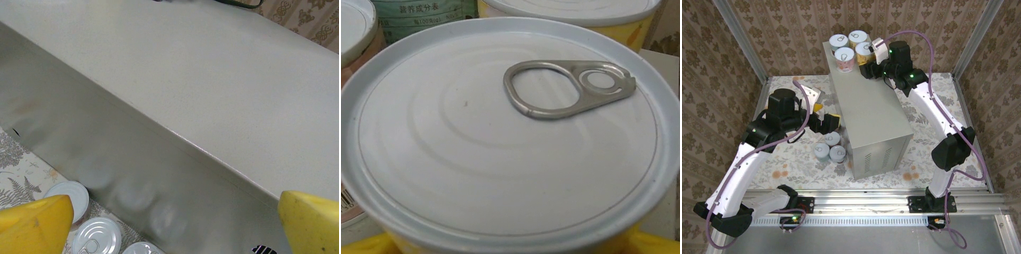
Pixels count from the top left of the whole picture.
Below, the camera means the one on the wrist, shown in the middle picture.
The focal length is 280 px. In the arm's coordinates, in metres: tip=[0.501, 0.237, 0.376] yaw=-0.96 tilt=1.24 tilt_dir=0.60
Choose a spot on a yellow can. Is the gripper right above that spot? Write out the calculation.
Yellow can: at (510, 131)
Where the gripper would land: (508, 243)
Gap right in the picture ≈ -0.001 m
Gap up in the picture ≈ 0.000 m
Picture right, in the arm's axes = (cos(yaw), sin(yaw)) = (cos(-0.96), sin(-0.96)) = (0.574, -0.819)
Picture up, in the arm's axes = (-sin(yaw), cos(yaw)) = (0.819, 0.574)
Move = gap right · picture right + gap up · picture up = -0.001 · (0.574, -0.819) + 0.000 · (0.819, 0.574) = (-0.001, 0.001) m
New position = tip + move = (0.501, 0.237) + (-0.001, 0.001) = (0.500, 0.238) m
Length of the move = √((-0.001)² + 0.001²) = 0.001 m
Lined up (within 0.02 m)? 0.001 < 0.02, so yes
